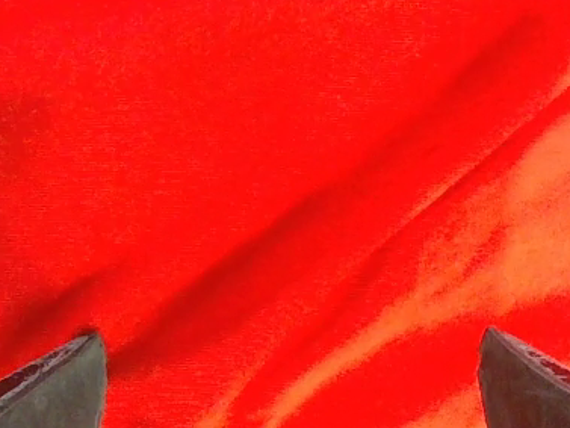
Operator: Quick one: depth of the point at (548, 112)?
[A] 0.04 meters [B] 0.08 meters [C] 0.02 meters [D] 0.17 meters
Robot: D
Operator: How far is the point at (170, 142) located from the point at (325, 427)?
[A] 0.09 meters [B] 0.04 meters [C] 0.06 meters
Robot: A
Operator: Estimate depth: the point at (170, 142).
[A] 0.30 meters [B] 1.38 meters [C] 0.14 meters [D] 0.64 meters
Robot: C
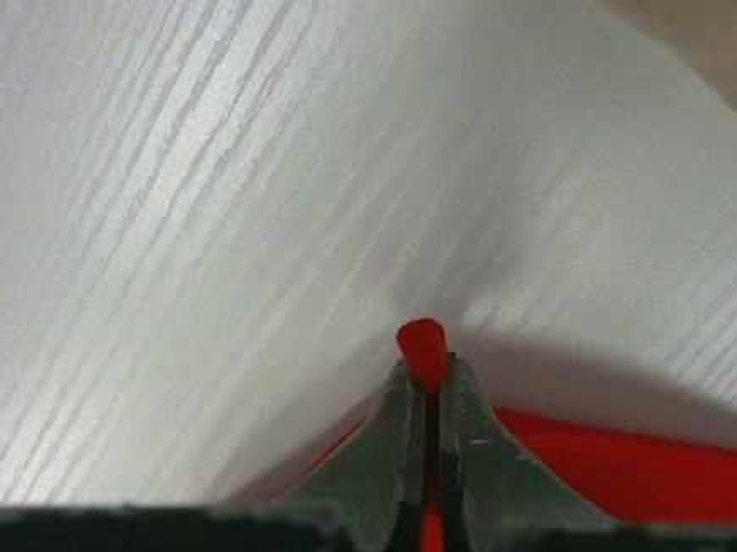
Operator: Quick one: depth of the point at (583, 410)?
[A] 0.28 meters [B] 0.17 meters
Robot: B
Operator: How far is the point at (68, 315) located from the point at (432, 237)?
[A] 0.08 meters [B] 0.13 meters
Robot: A
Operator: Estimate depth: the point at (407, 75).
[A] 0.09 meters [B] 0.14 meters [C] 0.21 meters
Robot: B
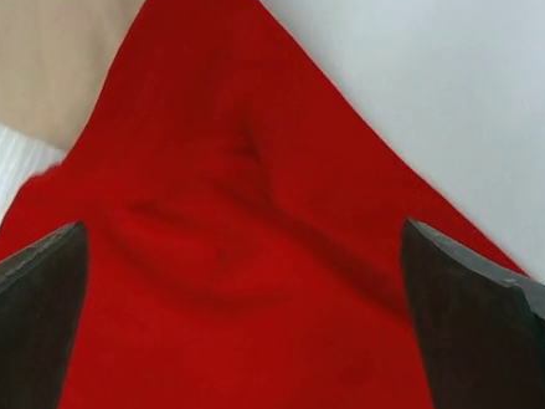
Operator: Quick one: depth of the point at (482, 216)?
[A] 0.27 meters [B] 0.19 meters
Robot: A
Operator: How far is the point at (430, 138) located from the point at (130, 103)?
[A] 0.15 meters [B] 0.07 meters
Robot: A
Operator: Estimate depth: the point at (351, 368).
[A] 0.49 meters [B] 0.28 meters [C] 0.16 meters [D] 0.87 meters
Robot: B
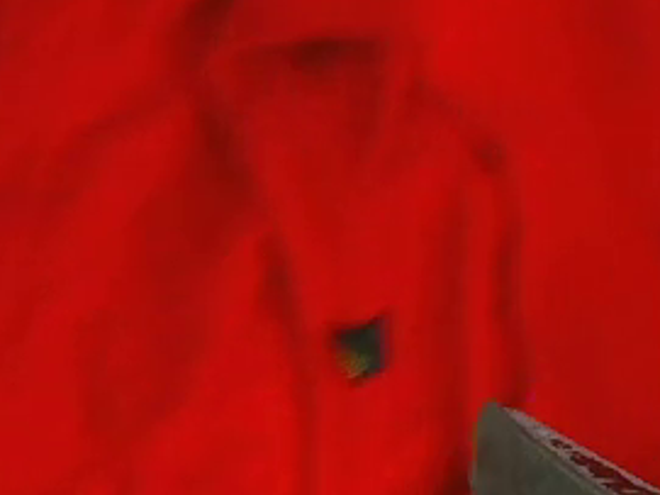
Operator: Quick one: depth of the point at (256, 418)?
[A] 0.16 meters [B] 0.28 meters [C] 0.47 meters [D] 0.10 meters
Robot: B
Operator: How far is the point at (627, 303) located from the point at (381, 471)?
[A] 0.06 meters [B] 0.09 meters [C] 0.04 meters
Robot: B
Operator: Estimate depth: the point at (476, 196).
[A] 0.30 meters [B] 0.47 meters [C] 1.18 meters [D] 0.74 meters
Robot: A
